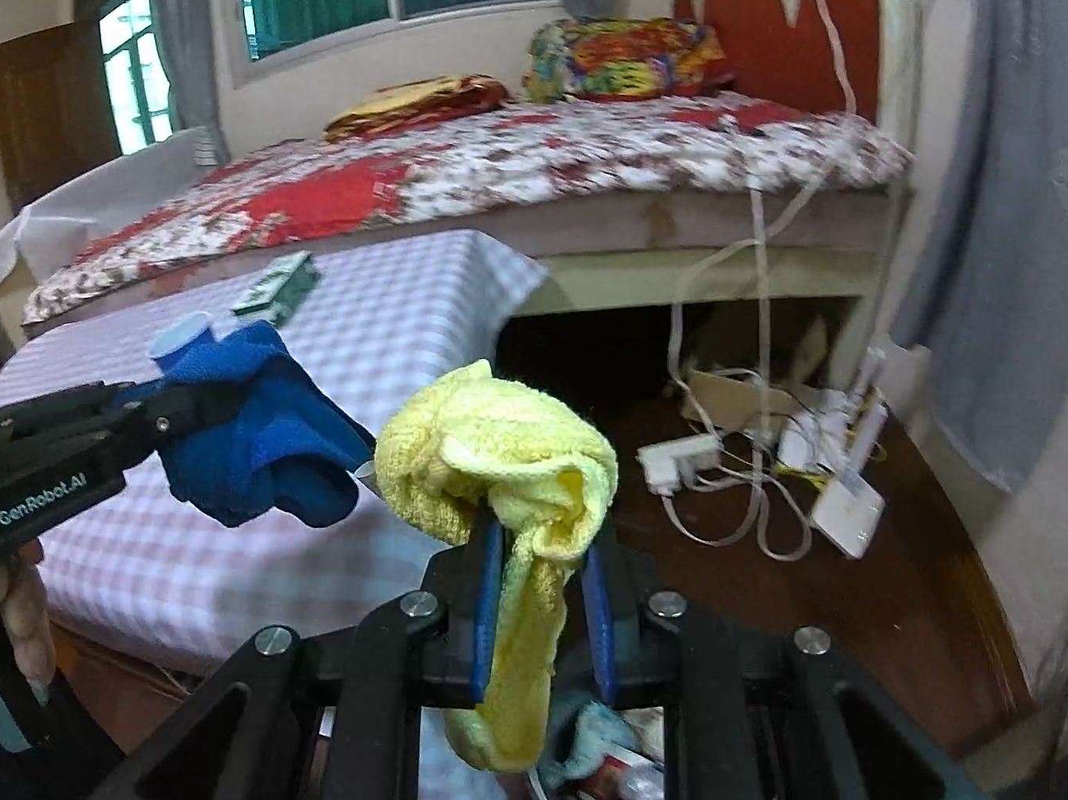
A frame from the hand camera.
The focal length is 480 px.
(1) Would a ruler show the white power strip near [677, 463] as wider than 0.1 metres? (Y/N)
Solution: N.
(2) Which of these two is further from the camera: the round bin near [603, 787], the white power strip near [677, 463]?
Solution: The white power strip.
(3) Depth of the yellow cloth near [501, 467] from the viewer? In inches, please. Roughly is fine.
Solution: Approx. 4 inches.
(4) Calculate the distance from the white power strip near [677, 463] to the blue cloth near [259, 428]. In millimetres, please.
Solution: Approx. 705 millimetres.
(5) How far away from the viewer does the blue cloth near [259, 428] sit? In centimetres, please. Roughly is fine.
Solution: Approx. 16 centimetres.
